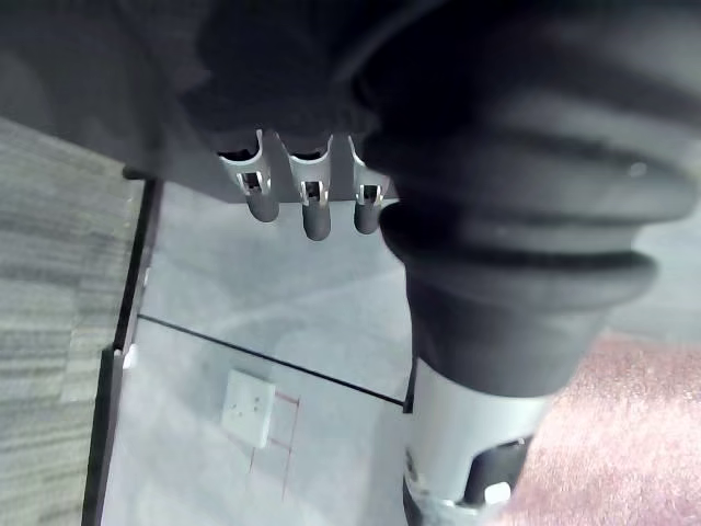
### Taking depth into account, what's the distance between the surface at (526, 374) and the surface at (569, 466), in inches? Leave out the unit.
7.0

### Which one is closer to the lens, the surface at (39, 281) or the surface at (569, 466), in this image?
surface at (569, 466)

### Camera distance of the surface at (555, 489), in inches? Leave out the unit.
7.7

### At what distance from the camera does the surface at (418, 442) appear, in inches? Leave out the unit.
3.8

